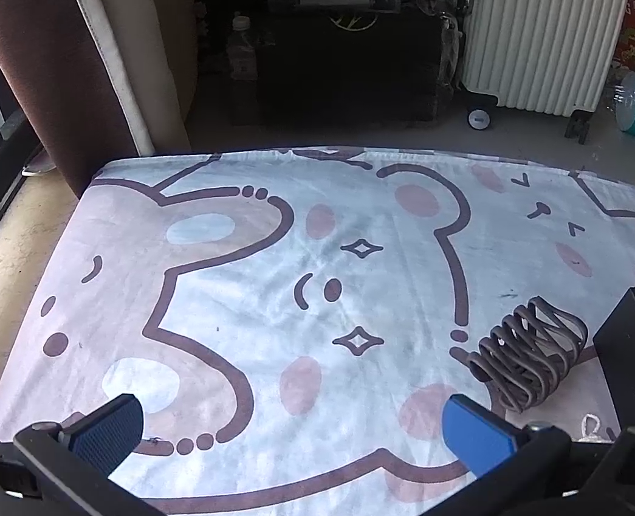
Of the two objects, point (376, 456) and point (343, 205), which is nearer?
point (376, 456)

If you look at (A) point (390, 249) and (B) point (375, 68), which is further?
(B) point (375, 68)

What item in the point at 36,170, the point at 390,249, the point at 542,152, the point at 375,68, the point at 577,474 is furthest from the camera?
the point at 542,152

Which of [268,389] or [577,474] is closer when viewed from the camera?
[577,474]

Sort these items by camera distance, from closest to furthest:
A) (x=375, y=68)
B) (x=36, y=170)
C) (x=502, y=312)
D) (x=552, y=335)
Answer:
(x=552, y=335), (x=502, y=312), (x=36, y=170), (x=375, y=68)

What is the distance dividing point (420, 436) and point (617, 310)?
0.647 ft

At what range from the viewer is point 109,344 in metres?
0.339

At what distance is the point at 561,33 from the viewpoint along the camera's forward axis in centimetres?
77.0

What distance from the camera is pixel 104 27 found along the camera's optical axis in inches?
14.25

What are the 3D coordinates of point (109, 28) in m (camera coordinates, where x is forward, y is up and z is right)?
(0.366, 0.227, -0.197)

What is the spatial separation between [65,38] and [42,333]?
282 millimetres

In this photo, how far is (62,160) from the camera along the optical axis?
1.549ft

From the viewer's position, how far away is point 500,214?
0.459 meters

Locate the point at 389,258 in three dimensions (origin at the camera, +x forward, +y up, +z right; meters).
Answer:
(0.408, 0.000, 0.065)

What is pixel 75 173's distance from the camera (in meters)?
0.499

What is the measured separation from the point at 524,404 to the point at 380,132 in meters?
0.708

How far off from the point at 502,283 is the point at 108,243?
15.02 inches

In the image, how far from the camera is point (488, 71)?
859 mm

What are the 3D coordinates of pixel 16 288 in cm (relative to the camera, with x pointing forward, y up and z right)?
(45.6, -3.1, -35.9)

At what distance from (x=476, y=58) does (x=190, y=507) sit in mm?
920

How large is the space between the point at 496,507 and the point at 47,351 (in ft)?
1.238

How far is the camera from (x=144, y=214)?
1.477 ft

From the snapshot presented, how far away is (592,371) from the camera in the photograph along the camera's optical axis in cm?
32.5
